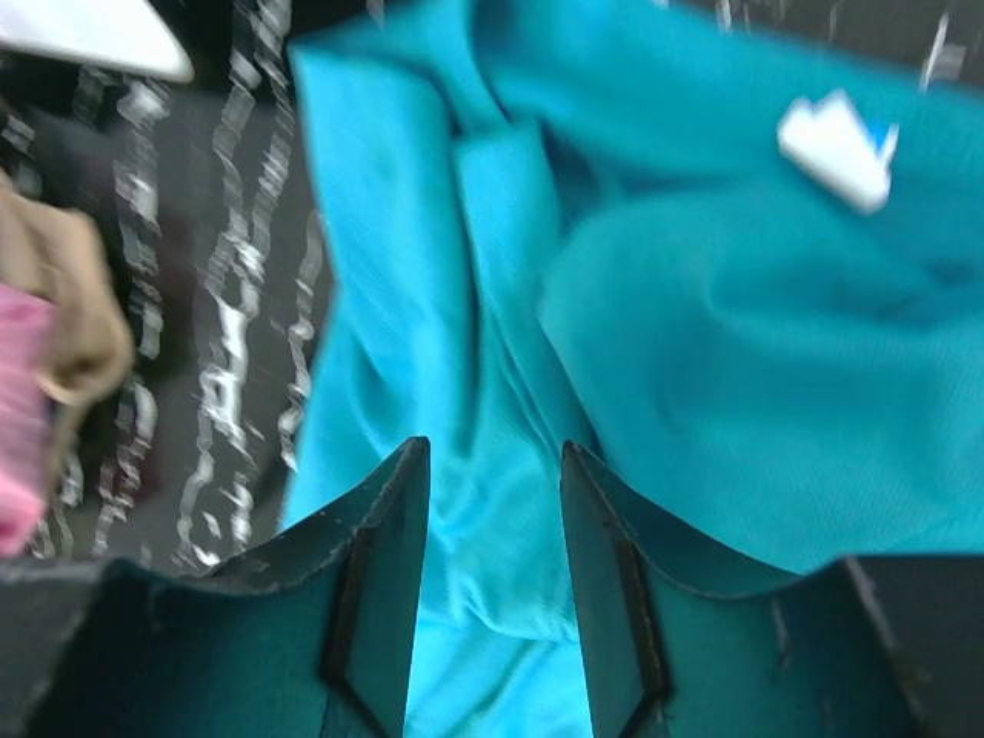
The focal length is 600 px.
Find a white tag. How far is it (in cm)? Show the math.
Location: (840, 131)
Opposite edges: (787, 109), (891, 178)
Apparent size = sqrt((891 - 787)^2 + (178 - 109)^2) = 125 px
Actual size ≈ 2.9 cm
Depth = focal length * actual size / apparent size = 600 * 2.9 / 125 = 13.9 cm
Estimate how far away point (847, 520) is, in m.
0.131
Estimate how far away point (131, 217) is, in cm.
26.5
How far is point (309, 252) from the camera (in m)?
0.225
